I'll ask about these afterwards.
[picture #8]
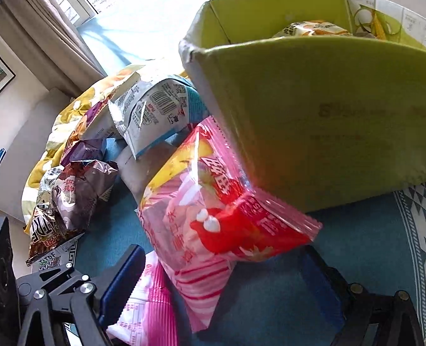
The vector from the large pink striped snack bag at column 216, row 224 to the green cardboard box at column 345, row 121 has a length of sixty-five millimetres.
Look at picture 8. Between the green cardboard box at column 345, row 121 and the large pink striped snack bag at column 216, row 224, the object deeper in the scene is the large pink striped snack bag.
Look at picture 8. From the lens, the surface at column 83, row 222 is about one hundred eighty-two millimetres away.
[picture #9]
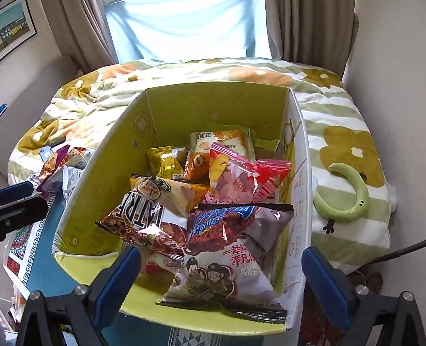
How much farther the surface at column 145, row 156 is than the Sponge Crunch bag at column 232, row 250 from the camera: one hundred eighty-nine millimetres.
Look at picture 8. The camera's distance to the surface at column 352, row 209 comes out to one hundred fourteen millimetres.
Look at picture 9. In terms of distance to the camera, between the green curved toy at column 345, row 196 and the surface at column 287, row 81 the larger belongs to the surface at column 287, row 81.
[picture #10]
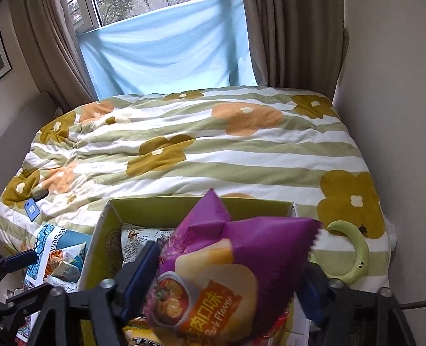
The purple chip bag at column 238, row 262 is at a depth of seventy-five millimetres.
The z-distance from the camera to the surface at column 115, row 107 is one thousand sixty-one millimetres.
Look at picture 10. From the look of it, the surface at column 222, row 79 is one thousand two hundred twenty-two millimetres from the camera.
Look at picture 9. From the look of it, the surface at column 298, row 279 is one hundred ten millimetres from the camera.
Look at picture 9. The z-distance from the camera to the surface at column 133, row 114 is two hundred seventy-eight millimetres.
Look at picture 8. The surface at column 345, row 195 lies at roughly ninety-two millimetres from the camera.
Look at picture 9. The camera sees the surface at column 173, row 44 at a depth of one thousand one hundred ninety-nine millimetres.
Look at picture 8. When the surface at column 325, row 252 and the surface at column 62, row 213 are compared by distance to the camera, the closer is the surface at column 325, row 252.
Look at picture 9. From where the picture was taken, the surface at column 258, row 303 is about one hundred nine millimetres away.
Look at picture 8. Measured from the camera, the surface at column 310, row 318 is eighty-seven millimetres away.
